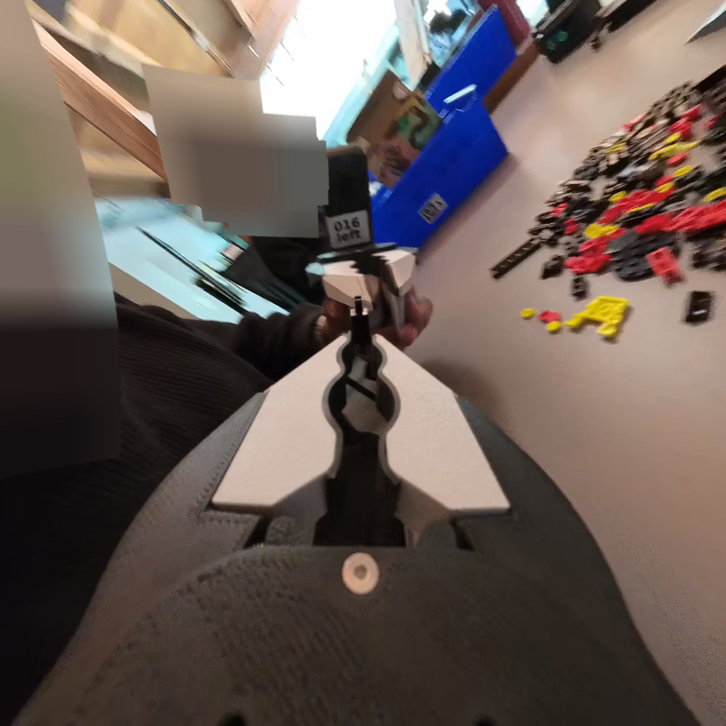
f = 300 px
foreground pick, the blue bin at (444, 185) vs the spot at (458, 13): the blue bin at (444, 185)
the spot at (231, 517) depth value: 6.2 cm
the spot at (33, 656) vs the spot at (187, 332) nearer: the spot at (33, 656)
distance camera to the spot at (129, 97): 346.4 cm
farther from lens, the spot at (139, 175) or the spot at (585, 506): the spot at (139, 175)
